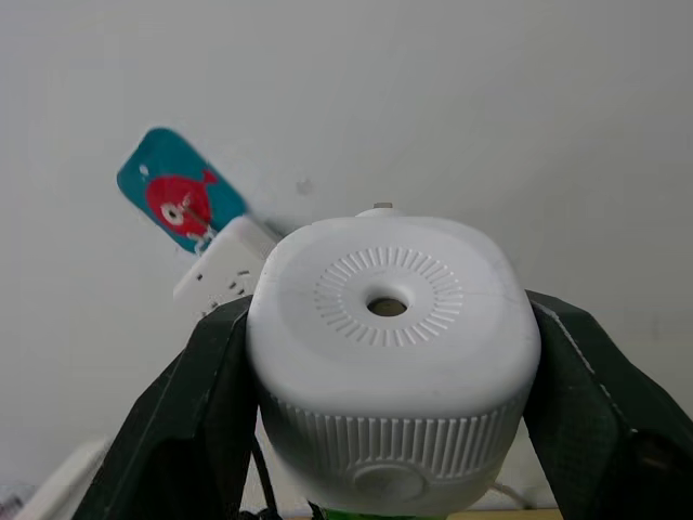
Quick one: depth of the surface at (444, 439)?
2.7 inches
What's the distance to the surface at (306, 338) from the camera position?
3.0 inches
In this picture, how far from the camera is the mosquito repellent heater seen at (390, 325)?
3.1 inches
